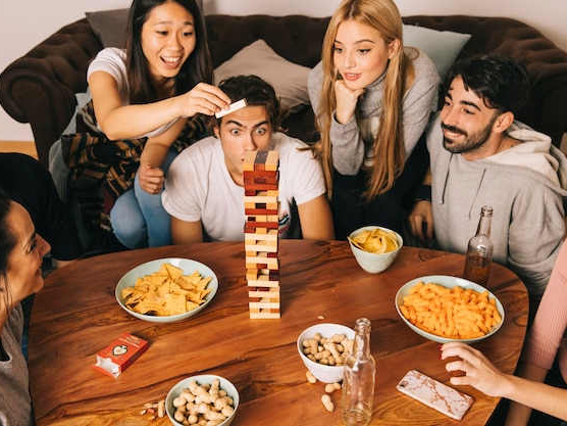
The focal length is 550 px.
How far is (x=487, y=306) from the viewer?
1323mm

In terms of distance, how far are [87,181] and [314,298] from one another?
139cm

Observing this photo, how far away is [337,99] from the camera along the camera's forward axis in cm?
208

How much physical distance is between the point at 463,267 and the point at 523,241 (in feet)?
1.30

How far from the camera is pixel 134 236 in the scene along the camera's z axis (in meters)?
2.38

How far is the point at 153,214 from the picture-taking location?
89.5 inches

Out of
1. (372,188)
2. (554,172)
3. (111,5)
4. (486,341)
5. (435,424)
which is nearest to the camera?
(435,424)

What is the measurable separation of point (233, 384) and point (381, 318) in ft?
1.37

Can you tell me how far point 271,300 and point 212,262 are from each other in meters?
0.32

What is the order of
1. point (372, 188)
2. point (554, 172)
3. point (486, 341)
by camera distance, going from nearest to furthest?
point (486, 341) → point (554, 172) → point (372, 188)

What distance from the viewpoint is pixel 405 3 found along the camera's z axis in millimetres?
3565

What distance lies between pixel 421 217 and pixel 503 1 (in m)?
2.03

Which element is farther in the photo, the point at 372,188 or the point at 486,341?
the point at 372,188

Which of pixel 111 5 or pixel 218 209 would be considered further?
pixel 111 5

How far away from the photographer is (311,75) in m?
2.33

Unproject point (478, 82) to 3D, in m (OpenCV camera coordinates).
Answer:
(0.64, -0.43, 1.79)

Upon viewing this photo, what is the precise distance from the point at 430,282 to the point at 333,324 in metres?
0.34

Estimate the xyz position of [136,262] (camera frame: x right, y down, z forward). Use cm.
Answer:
(-43, 14, 159)

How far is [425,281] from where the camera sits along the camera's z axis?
4.76 feet

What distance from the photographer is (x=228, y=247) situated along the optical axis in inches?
65.7

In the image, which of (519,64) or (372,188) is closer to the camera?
(519,64)

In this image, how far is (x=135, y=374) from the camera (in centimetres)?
120

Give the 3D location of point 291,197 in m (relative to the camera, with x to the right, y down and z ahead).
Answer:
(0.03, -0.06, 2.00)
